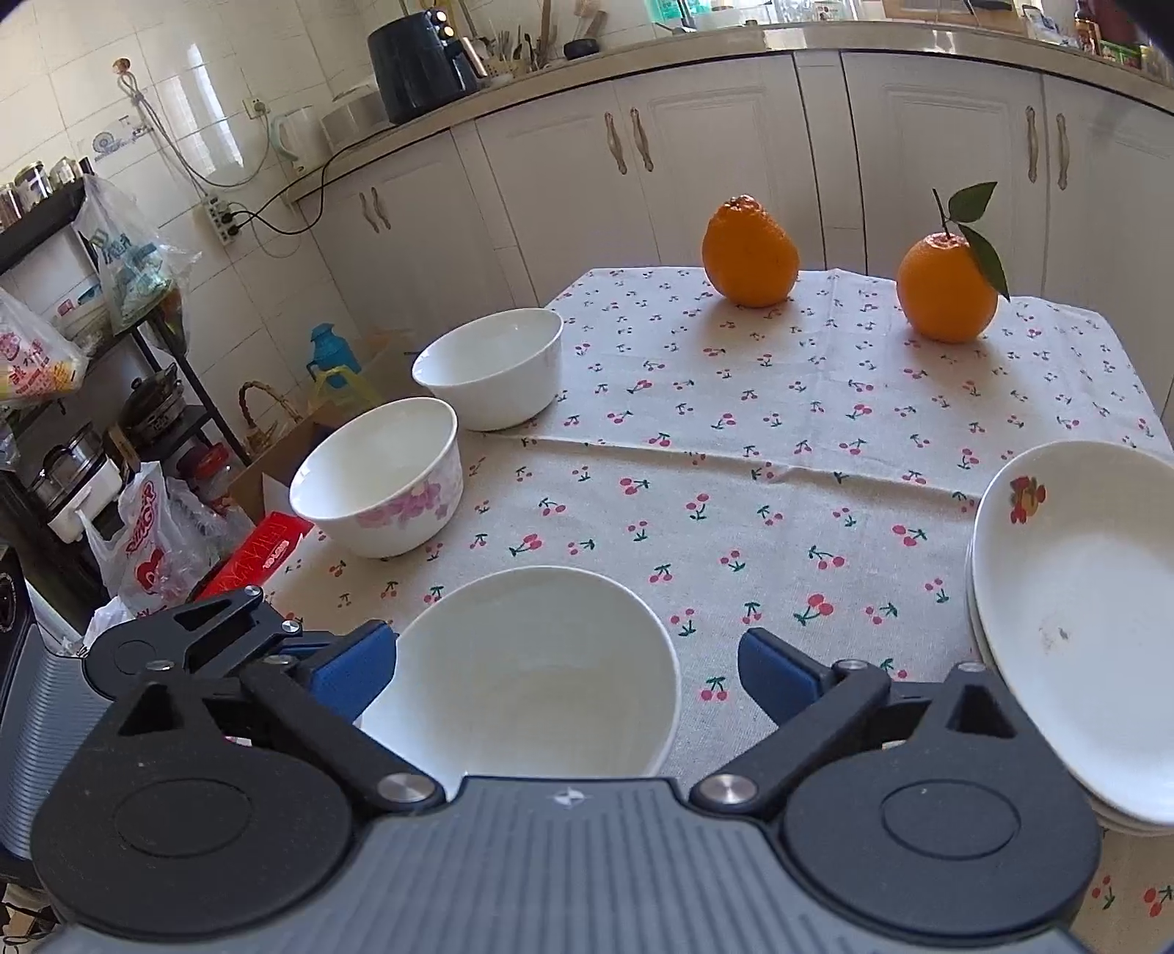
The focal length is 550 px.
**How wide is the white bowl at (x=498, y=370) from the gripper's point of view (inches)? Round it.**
3 inches

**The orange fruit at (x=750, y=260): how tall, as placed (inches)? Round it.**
I'd say 3 inches.

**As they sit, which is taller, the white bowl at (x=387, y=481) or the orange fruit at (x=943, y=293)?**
The orange fruit is taller.

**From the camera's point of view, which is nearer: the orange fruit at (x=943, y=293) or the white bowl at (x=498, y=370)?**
That would be the orange fruit.

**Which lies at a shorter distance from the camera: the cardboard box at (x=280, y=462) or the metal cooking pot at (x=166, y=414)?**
Going with the cardboard box.

